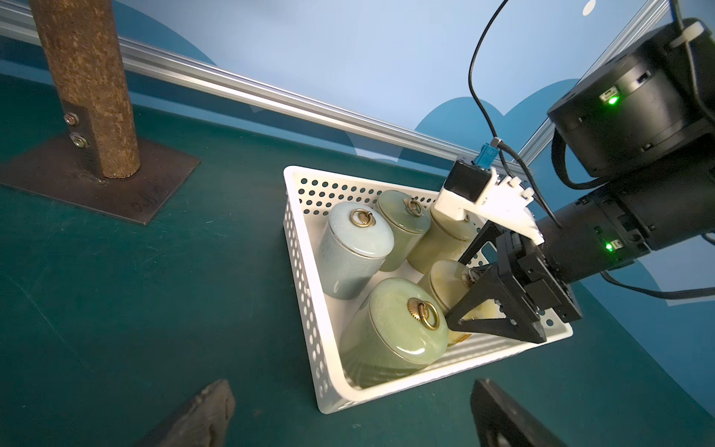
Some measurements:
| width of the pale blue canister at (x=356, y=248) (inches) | 2.8 |
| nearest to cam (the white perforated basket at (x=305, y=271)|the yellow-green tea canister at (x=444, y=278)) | white perforated basket |
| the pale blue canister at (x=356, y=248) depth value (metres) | 0.247 |
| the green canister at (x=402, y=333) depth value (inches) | 7.8 |
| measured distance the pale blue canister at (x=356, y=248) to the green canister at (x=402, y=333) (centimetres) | 8.7 |
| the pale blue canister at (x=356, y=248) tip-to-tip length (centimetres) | 10.7 |
